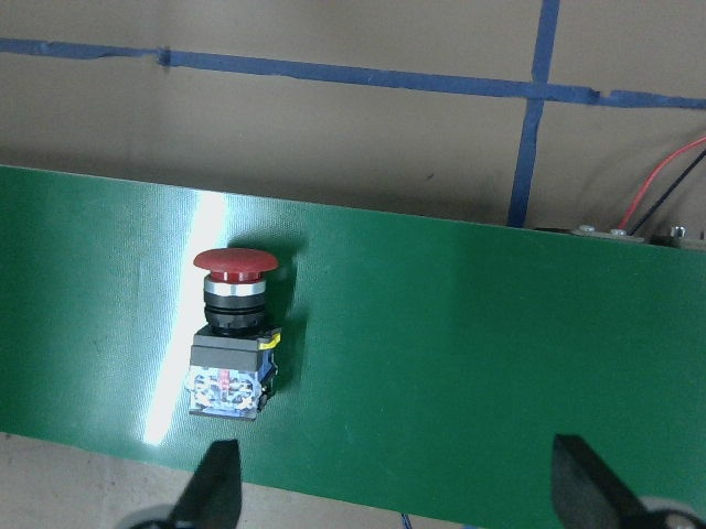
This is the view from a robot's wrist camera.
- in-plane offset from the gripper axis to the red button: 69mm left, 48mm up.
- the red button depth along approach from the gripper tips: 85mm.
